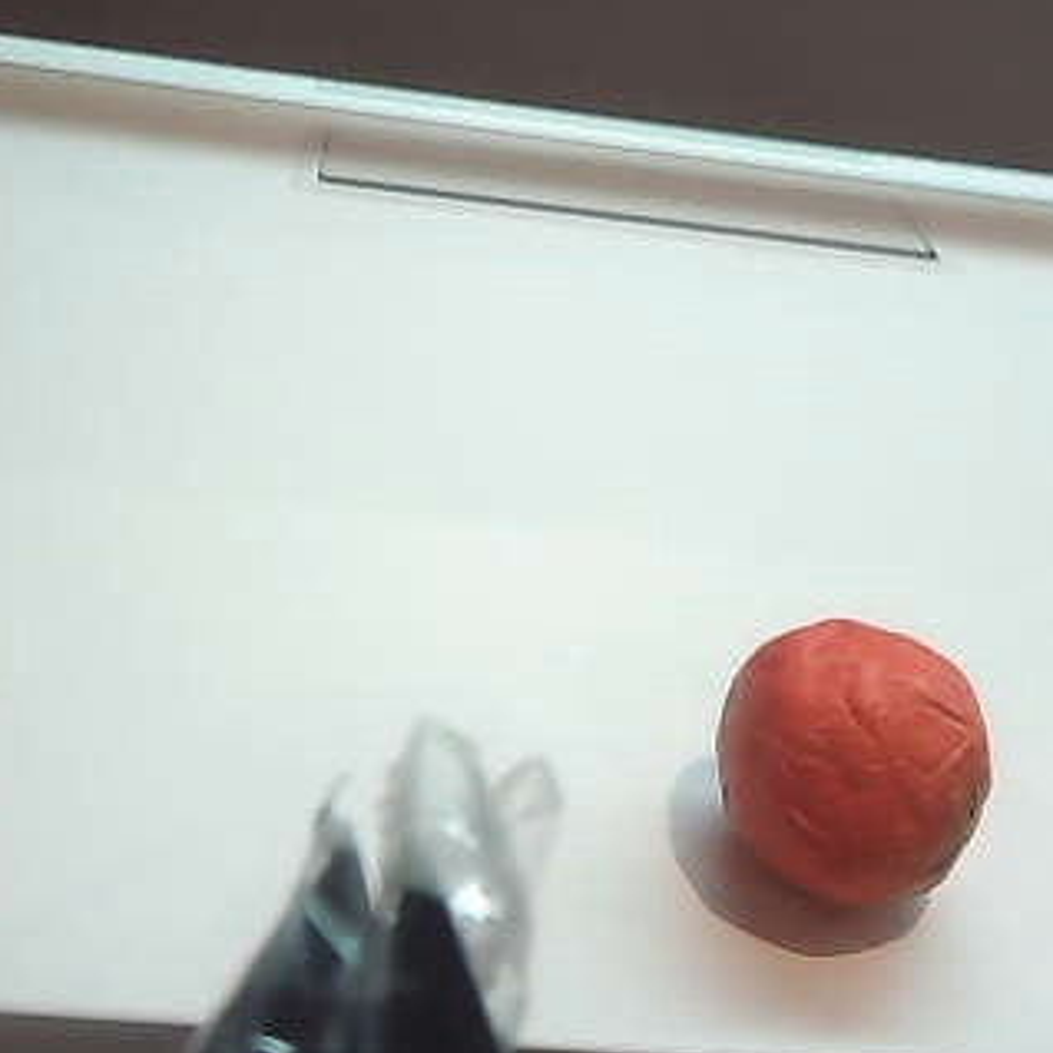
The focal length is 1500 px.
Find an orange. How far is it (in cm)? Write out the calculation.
Pixel: (855, 740)
Opposite edges: (854, 624), (854, 905)
Span in pixels = 905 - 624 = 281 px
Real span ≈ 7.2 cm
Distance from the camera = focal length × real span / span in pixels = 1500 × 7.2 / 281 = 38.4 cm
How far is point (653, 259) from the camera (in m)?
0.82
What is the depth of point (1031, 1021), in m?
0.39
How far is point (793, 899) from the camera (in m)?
0.42
